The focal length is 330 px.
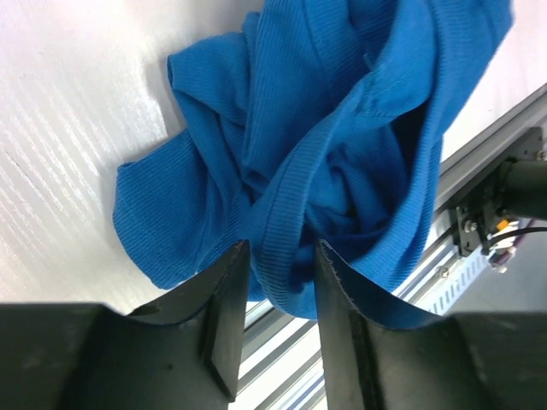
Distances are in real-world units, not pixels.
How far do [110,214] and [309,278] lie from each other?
96mm

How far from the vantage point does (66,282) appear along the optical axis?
0.486 feet

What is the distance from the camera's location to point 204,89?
147 millimetres

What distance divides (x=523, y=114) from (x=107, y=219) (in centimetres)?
45.1

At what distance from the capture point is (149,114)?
0.512ft

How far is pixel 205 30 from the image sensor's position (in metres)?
0.16

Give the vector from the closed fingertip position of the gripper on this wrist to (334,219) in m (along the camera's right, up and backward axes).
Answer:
(0.028, 0.012, -0.020)

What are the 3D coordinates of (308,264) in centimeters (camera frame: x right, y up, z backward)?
(1.3, -2.6, -14.9)

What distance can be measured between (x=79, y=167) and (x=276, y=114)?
88 millimetres

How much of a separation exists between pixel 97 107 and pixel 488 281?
448 millimetres

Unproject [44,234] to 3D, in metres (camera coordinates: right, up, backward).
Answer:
(-0.099, -0.012, -0.140)

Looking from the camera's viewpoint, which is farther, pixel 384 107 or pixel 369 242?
pixel 369 242

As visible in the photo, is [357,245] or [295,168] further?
[357,245]

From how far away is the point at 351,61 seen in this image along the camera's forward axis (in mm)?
145

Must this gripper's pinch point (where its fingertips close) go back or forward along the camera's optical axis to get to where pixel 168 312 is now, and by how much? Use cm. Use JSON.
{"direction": "back", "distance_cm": 7.7}

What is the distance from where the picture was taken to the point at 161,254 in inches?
5.90

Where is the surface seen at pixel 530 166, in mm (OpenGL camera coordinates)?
(262, 41, -343)

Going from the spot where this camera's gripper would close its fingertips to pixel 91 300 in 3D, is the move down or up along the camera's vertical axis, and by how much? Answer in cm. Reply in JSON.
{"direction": "down", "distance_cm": 2.5}

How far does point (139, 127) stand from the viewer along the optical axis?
15.4cm

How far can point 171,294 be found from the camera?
0.09m

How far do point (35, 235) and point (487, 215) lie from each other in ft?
1.24

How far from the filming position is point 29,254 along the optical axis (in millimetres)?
138

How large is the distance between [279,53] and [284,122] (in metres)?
0.03

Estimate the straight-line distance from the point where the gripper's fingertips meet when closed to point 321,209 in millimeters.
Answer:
32

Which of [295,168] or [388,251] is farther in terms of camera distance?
[388,251]
